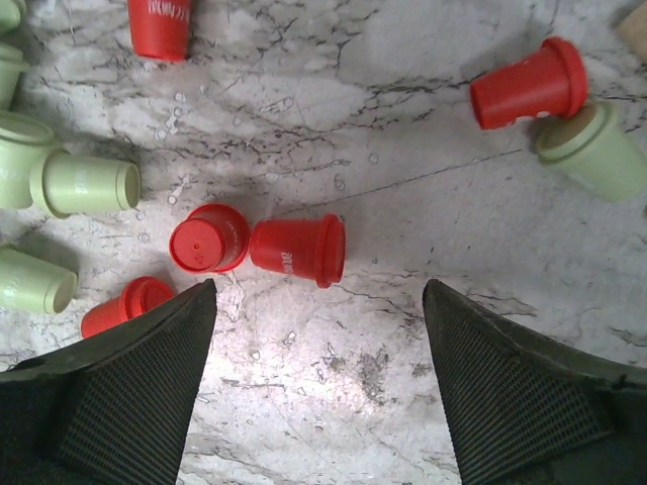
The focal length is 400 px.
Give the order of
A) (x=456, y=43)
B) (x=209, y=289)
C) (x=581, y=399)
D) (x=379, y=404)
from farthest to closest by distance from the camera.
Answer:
(x=379, y=404), (x=456, y=43), (x=209, y=289), (x=581, y=399)

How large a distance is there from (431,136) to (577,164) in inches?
2.69

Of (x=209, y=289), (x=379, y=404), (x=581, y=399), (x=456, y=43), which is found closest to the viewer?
(x=581, y=399)

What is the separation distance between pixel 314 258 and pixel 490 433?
107mm

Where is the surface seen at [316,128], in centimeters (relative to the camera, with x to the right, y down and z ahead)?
(-0.5, -6.1, 20.9)

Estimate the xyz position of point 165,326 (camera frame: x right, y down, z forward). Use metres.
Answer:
(-0.041, 0.021, 0.102)

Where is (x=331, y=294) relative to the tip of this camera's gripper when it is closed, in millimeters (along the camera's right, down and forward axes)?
(9, 9, 70)

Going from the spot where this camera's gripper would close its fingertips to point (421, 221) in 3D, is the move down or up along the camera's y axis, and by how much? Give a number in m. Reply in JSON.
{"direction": "up", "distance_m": 0.030}

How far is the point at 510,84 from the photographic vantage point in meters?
0.176

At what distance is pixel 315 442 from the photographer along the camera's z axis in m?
0.228

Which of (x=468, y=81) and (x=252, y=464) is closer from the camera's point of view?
(x=468, y=81)

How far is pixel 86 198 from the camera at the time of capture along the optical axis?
19.4cm

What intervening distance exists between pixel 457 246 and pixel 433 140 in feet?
0.186

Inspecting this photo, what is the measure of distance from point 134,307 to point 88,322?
0.034 meters

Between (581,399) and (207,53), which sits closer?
(581,399)

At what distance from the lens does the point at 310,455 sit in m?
0.229

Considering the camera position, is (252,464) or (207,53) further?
(252,464)

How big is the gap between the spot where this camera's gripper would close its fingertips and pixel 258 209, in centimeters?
8.3

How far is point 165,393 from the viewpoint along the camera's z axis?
102 mm

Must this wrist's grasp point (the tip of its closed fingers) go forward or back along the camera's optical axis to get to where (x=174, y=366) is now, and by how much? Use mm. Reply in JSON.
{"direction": "back", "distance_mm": 41}

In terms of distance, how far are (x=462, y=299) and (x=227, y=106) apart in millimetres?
158

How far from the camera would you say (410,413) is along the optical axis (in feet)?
0.731

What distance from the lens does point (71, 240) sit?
0.737 ft

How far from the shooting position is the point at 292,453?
0.755 ft

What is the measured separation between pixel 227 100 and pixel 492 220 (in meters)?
0.154

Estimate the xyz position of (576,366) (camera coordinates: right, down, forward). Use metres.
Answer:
(0.047, 0.023, 0.074)

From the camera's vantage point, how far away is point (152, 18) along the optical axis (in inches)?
7.19
